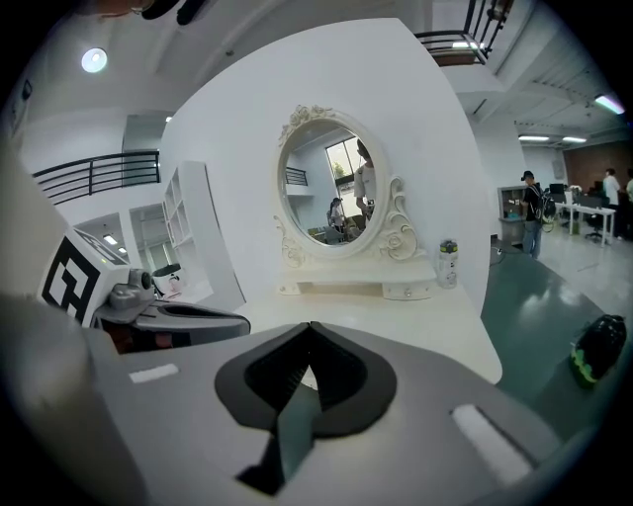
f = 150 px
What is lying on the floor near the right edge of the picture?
It is a black bag-like object with bright green parts.
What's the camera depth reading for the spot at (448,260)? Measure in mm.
396 mm
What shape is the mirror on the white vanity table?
Oval or round
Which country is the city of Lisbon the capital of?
Portugal
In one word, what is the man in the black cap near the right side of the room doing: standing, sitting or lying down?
Standing
